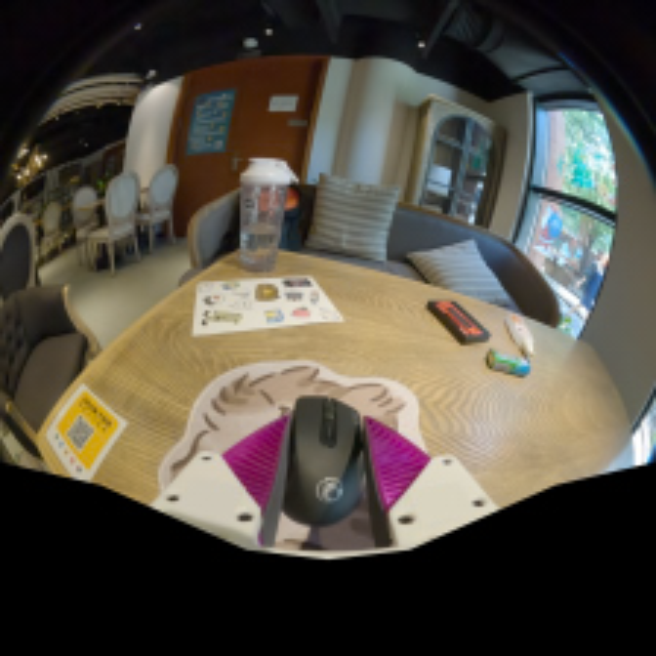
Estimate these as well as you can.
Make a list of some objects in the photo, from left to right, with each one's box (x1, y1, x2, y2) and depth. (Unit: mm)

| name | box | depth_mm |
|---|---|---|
| white chair | [138, 164, 179, 252] | 2171 |
| brown and white mouse pad | [158, 360, 425, 551] | 237 |
| gray sofa | [182, 184, 559, 328] | 1078 |
| white sticker sheet | [193, 275, 343, 337] | 378 |
| clear plastic bottle | [240, 158, 299, 272] | 376 |
| striped pillow | [305, 173, 398, 261] | 1225 |
| striped pillow | [407, 240, 515, 310] | 1147 |
| glass door cabinet | [407, 97, 504, 225] | 1772 |
| black and red box | [428, 302, 489, 343] | 402 |
| green battery | [486, 348, 530, 378] | 338 |

